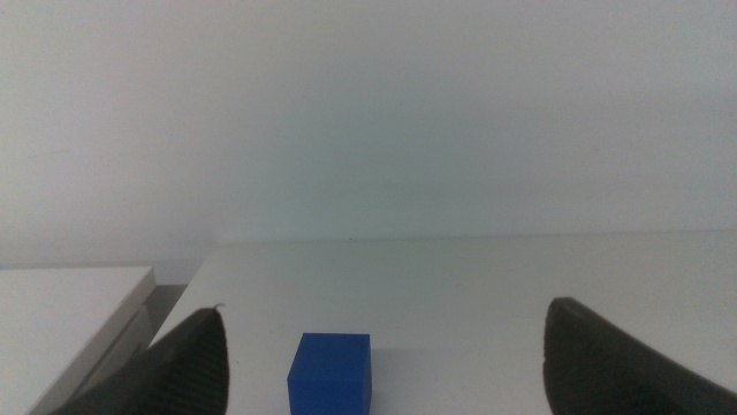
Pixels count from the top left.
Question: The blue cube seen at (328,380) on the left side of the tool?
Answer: Yep

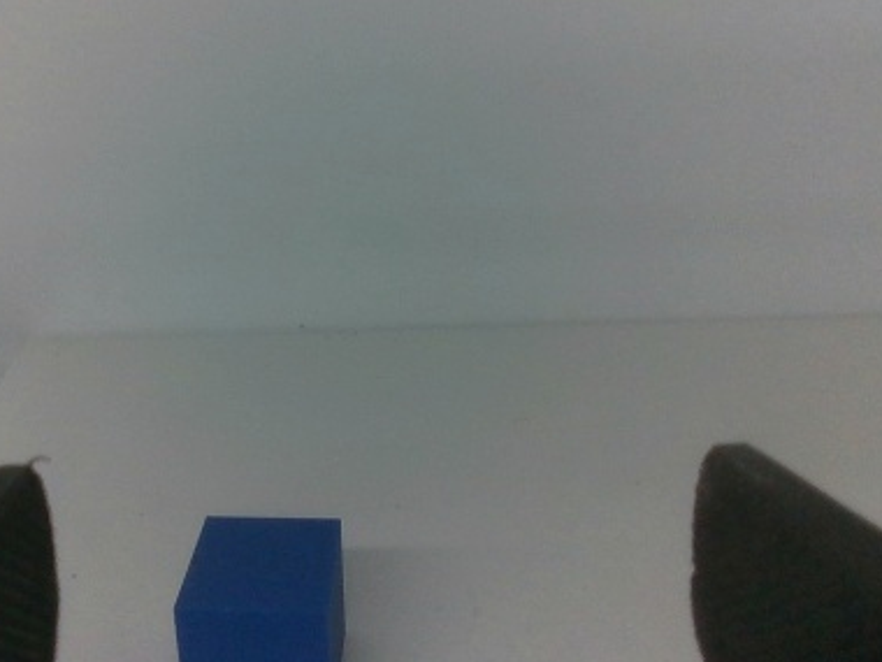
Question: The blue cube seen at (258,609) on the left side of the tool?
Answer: Yep

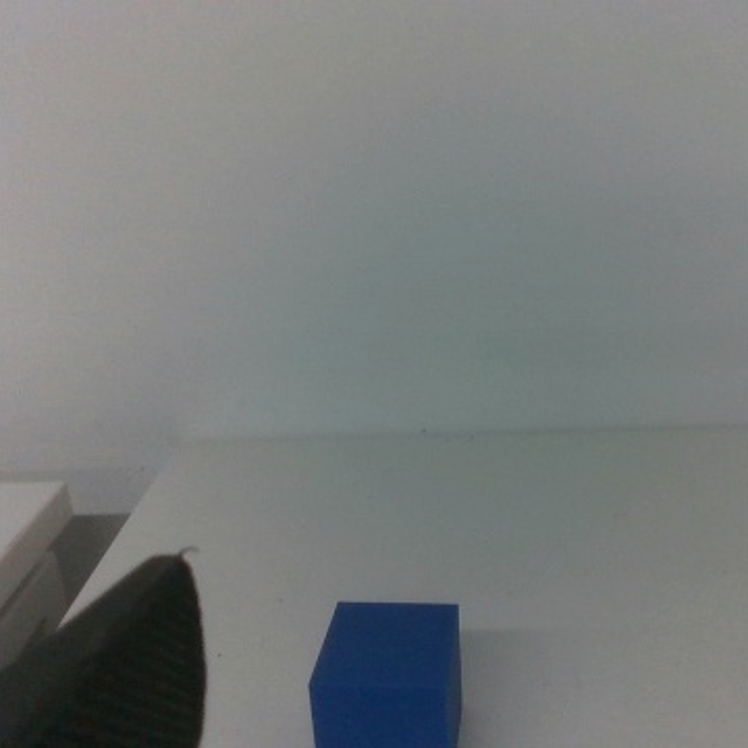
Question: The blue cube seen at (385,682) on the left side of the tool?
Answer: Yep

